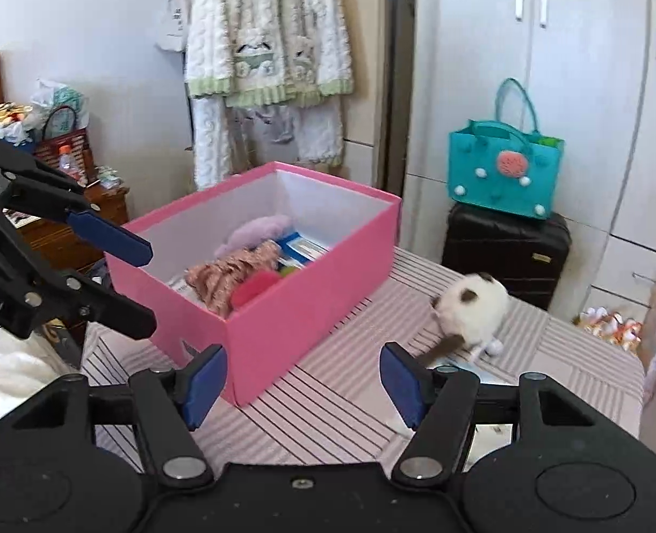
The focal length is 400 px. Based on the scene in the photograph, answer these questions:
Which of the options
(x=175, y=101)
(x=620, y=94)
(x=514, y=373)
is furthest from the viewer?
(x=175, y=101)

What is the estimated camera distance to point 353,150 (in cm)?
142.0

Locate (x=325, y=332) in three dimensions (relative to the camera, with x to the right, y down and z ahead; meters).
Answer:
(-0.002, 0.067, 0.401)

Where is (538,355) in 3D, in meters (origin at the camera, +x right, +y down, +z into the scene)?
(0.235, 0.098, 0.394)

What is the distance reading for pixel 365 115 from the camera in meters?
1.323

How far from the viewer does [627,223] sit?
0.912 metres

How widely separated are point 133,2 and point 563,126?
4.921ft

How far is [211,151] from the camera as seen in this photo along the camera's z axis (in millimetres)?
1095

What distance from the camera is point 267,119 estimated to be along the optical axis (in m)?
1.478

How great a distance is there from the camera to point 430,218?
126.7 cm

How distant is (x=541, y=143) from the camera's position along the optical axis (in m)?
0.911

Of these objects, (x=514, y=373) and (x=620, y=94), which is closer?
(x=514, y=373)

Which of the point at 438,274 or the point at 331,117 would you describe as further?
the point at 331,117

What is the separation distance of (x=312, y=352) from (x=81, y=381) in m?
0.315

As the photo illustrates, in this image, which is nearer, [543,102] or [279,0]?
[543,102]

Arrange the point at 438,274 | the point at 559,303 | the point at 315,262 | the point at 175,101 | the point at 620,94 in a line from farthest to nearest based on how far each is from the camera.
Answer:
the point at 175,101
the point at 559,303
the point at 620,94
the point at 438,274
the point at 315,262

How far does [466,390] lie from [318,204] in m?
0.450

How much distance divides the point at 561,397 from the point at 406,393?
49 millimetres

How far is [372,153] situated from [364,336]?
1083 mm

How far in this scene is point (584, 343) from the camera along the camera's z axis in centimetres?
40.6

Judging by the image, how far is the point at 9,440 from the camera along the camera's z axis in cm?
5.3

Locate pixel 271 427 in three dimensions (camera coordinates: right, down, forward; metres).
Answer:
(-0.046, 0.136, 0.316)

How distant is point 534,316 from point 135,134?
1498 mm
